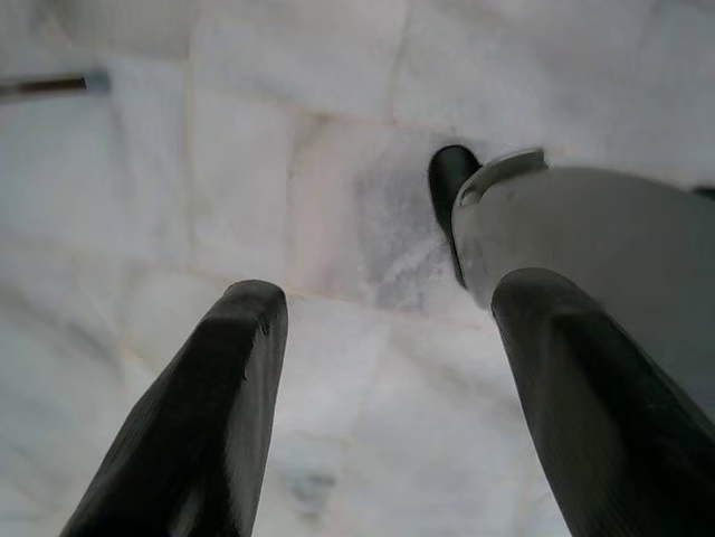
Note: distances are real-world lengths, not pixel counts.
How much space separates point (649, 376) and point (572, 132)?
585mm

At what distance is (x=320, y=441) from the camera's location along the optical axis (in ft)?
2.370

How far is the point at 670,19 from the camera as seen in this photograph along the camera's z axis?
529 mm

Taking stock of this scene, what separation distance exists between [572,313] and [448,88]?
1.811 ft

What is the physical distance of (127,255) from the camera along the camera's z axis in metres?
0.679

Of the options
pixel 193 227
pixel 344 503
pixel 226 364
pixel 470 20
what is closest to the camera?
pixel 226 364

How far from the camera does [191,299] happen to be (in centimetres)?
68.3

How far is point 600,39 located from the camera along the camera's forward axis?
0.541 m

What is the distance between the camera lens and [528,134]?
0.575 m

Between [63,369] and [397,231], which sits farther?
[63,369]

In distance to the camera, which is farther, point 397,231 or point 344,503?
point 344,503

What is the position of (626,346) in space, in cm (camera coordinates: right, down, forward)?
(4.0, 1.2, 6.7)

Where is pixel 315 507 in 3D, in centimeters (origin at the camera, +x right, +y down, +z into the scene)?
(-7.6, 40.0, 75.8)

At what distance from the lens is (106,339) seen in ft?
2.402

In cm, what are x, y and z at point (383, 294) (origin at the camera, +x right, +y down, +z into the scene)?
(3.3, 3.7, 64.8)

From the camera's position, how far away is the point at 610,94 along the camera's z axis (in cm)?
55.4

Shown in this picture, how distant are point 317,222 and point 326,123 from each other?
0.132 metres

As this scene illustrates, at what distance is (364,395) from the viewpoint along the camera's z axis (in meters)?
0.693

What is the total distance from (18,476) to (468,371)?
0.872m

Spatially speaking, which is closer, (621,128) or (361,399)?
(621,128)

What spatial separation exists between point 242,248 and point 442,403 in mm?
374

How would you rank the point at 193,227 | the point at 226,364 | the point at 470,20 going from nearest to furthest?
1. the point at 226,364
2. the point at 470,20
3. the point at 193,227

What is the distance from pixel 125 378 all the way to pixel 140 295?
6.31 inches
